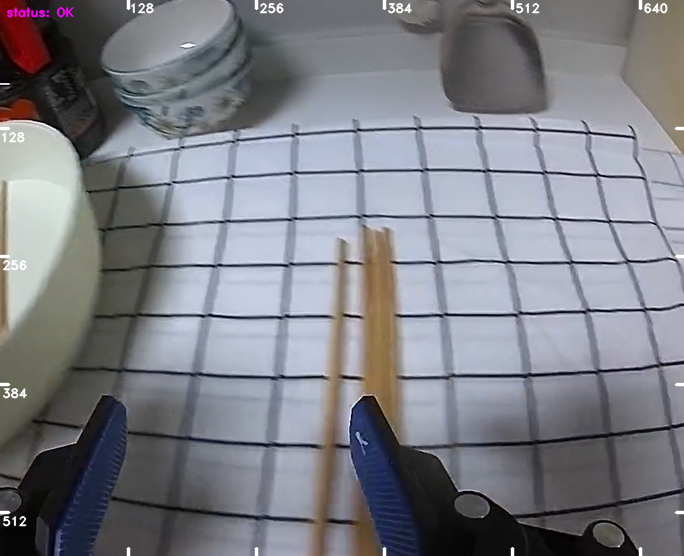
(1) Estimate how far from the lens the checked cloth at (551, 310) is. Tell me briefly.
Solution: About 11.1 in from the camera.
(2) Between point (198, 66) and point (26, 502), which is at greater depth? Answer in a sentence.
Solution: Point (198, 66) is further.
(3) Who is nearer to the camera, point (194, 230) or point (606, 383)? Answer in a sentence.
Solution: Point (606, 383) is closer.
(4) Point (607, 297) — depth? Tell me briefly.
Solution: Approximately 11.2 in.
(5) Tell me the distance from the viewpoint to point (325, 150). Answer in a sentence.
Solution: I'd estimate 14.0 in.
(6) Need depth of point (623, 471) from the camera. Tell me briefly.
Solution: 8.7 in from the camera.
